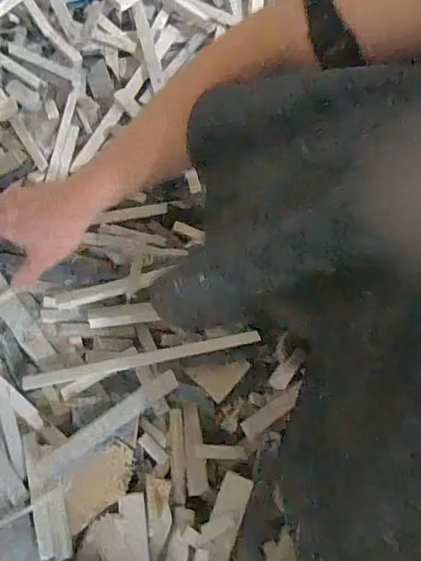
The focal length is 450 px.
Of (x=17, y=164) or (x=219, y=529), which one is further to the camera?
(x=17, y=164)

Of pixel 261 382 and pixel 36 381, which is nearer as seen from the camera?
pixel 36 381

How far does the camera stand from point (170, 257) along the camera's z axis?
54.8 centimetres

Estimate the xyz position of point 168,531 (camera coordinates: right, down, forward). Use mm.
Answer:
(-46, 256, 484)

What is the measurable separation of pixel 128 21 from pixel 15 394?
0.53 metres

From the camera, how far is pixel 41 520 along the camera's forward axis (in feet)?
1.50

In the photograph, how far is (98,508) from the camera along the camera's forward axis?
0.47m

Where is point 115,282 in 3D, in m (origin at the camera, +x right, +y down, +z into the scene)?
(-0.116, 0.002, 0.536)

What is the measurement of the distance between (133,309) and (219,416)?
0.520 ft

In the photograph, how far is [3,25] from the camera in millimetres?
575

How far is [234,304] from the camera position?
1.797ft

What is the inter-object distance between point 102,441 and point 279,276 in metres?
0.27

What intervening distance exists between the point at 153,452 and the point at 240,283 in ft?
0.71

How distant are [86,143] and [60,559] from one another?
0.48m

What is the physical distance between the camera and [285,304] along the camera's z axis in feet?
1.80

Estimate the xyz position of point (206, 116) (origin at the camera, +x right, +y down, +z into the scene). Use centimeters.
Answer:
(-0.3, -12.7, 33.8)

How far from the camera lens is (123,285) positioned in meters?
0.54

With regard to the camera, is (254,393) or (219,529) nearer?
(219,529)

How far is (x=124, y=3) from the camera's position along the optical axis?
1.963ft

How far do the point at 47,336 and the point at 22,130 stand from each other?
274 mm

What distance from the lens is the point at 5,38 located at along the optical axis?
0.57 meters
